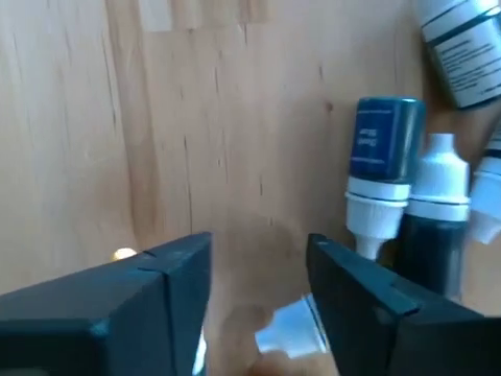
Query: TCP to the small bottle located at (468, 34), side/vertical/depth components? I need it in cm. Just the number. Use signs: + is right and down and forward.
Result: (5.3, -6.3, 0.4)
